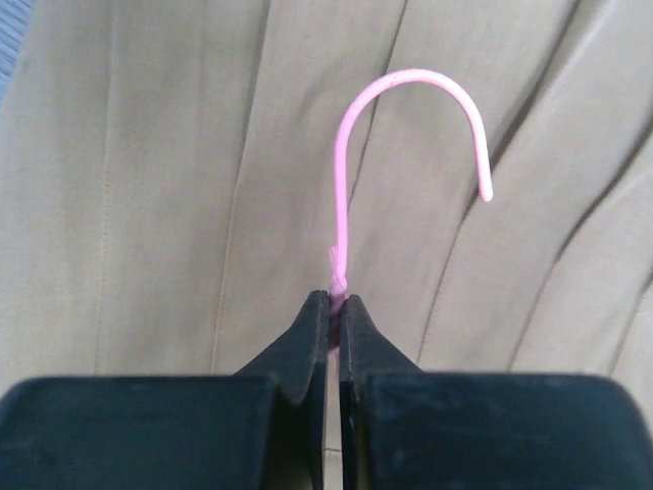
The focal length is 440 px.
Would the surface at <95, 25> be more than 4 in from the camera in this shot? True or false? -> true
What distance is there between the surface at <95, 25> and the surface at <244, 422> in inches? Digits only. -> 7.7
How far is the surface at <381, 466> from where the picture was taken in inches? Digits only. -> 1.2
Report the depth difference of the surface at <144, 136> with respect to the surface at <436, 418>. In inches, please. Digits only. -> 5.8
Compute the depth of the surface at <244, 422> in camera coordinates. In inches, please. Digits only. -> 1.3
Estimate the camera's range to the surface at <581, 274>. In inches, please. Digits only. -> 8.1
How far is the surface at <570, 70> from me, looking through this camera in inches? Digits only. -> 8.0
